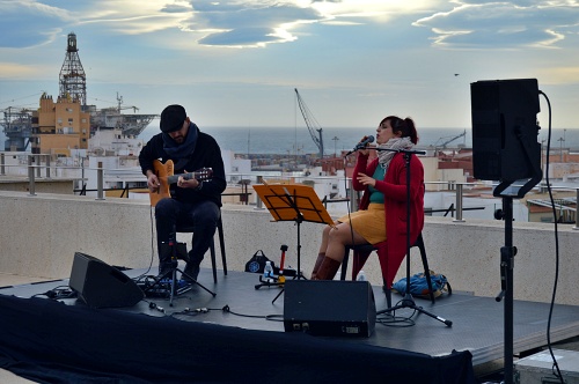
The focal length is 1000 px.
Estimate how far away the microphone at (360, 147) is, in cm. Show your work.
Edge pixels: (347, 156), (372, 135)
True size parallel to the image plane: about 18.4 cm
Apparent size = sqrt((372 - 347)^2 + (156 - 135)^2) = 33 px
Depth = focal length * true size / apparent size = 1000 * 18.4 / 33 = 557.6 cm
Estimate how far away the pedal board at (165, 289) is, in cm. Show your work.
Edge pixels: (143, 291), (192, 285)
True size parallel to the image plane: about 31.2 cm
Apparent size = sqrt((192 - 143)^2 + (291 - 285)^2) = 49 px
Depth = focal length * true size / apparent size = 1000 * 31.2 / 49 = 636.7 cm
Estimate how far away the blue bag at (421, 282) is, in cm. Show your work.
Edge pixels: (392, 286), (451, 286)
True size parallel to the image plane: about 36.0 cm
Apparent size = 451 - 392 = 59 px
Depth = focal length * true size / apparent size = 1000 * 36.0 / 59 = 610.2 cm
